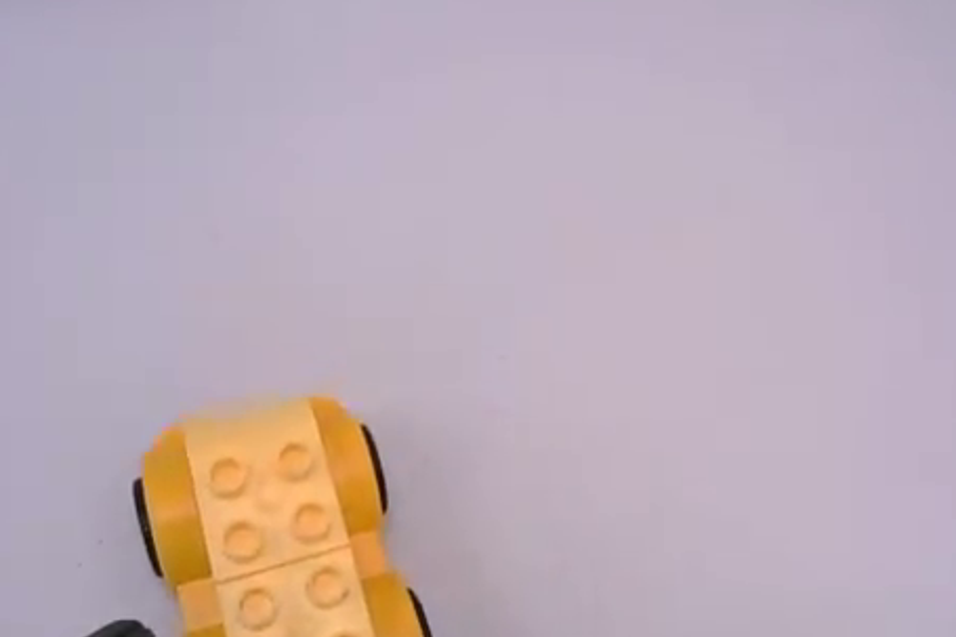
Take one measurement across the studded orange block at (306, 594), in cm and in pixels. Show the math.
Actual size ≈ 5.2 cm
Edge pixels: (183, 619), (397, 576)
Apparent size = √((397 - 183)² + (619 - 576)²) = 218 px
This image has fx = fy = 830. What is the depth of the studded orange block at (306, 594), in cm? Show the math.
Depth = focal length · actual size / apparent size = 830 · 5.2 / 218 = 19.8 cm
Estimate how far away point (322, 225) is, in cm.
27.7
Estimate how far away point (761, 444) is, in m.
0.29
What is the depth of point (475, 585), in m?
0.24
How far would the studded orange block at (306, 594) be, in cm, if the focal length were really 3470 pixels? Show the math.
Depth = focal length · actual size / apparent size = 3470 · 5.2 / 218 = 82.8 cm
